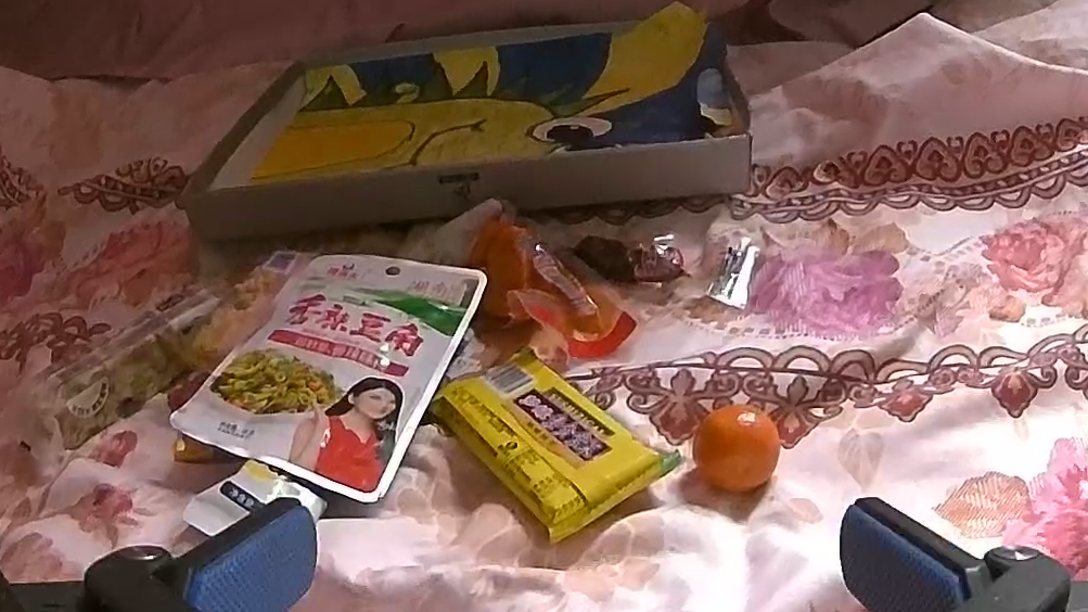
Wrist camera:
### In a mirrored copy of this image, which would be further right, the yellow bar or the small tangerine located at <738, 449>?
the yellow bar

### If I'm setting the small tangerine located at <738, 449> down, will it need more room than the white pouch?
no

### Is it wrong to say that the yellow bar sits right of the small tangerine located at <738, 449> from the camera's point of view?
yes

### If the photo is rotated 90 degrees clockwise, which ends up farther left: the dark sweet or the small tangerine located at <738, 449>?
the small tangerine

### Would a robot that believes the white pouch is further right than the dark sweet in this view be mistaken?
yes

### If a person described the white pouch as being to the left of the dark sweet here, did they get it right?
yes

